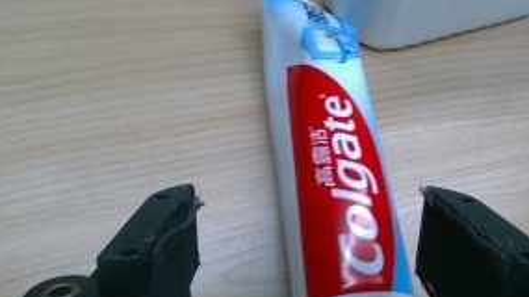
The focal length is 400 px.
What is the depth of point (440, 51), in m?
0.234
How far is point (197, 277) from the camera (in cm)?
15.1
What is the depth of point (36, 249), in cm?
15.2
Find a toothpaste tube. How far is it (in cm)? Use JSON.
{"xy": [336, 199], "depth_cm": 12.9}
